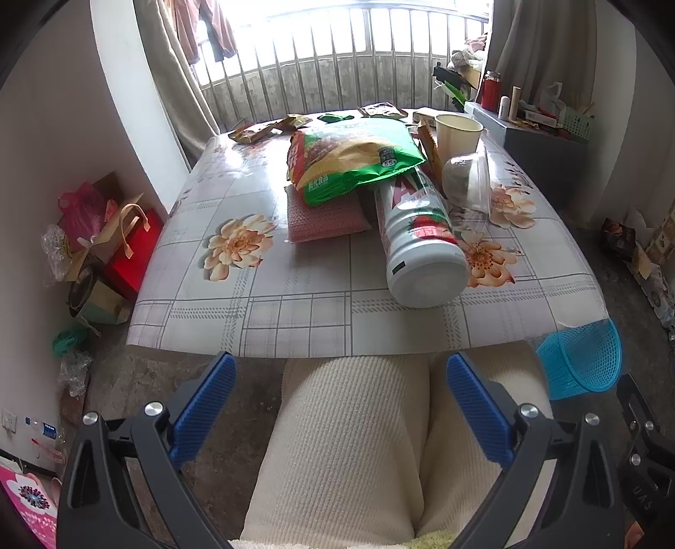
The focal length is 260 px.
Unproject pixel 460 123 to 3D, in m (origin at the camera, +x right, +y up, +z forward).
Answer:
(0.191, 0.236, 0.326)

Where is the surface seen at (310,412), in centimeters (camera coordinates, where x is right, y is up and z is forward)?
(-2.2, -11.1, 19.0)

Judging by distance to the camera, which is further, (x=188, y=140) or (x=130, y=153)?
(x=188, y=140)

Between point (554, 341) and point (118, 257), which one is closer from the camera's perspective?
point (554, 341)

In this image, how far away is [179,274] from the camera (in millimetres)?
291

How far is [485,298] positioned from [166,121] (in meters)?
1.40

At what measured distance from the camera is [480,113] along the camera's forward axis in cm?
84.0

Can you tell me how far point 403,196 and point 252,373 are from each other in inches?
26.33

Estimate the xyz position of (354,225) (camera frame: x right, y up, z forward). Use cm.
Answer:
(1.7, 5.1, 27.2)

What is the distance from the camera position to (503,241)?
262 millimetres

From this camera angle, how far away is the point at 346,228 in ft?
0.90

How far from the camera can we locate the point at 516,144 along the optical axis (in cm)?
74.9

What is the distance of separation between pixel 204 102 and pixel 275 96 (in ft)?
2.87

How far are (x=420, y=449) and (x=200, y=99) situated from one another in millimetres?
1699

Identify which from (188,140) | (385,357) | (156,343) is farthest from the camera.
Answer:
(188,140)

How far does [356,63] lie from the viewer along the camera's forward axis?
158.7 centimetres

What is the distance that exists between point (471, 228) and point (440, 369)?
0.17m

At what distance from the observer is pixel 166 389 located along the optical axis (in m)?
0.67

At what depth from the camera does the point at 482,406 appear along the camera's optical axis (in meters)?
0.07

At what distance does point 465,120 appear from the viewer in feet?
1.04

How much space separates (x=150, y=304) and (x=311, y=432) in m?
0.25

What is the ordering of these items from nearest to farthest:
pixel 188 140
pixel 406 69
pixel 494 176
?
pixel 494 176 < pixel 188 140 < pixel 406 69

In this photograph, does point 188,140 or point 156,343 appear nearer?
point 156,343
